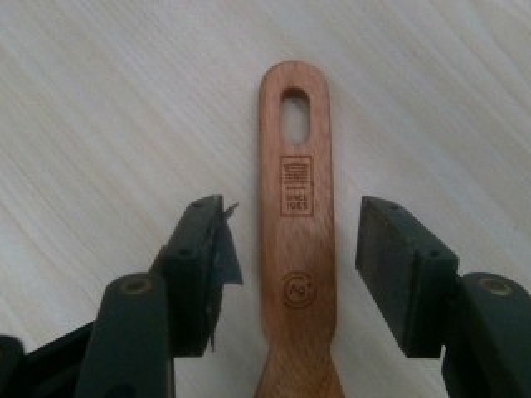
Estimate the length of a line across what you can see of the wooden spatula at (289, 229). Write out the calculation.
Real size: about 2.3 cm
Edge pixels: (261, 229), (332, 229)
Apparent size = 332 - 261 = 71 px
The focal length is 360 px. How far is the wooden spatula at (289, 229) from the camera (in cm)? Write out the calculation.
Depth = focal length * real size / apparent size = 360 * 2.3 / 71 = 11.7 cm
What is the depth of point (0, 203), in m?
0.128
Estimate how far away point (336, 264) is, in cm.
12.6
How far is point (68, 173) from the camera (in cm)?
12.9
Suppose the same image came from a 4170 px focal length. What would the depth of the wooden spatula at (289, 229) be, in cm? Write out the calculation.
Depth = focal length * real size / apparent size = 4170 * 2.3 / 71 = 135.1 cm
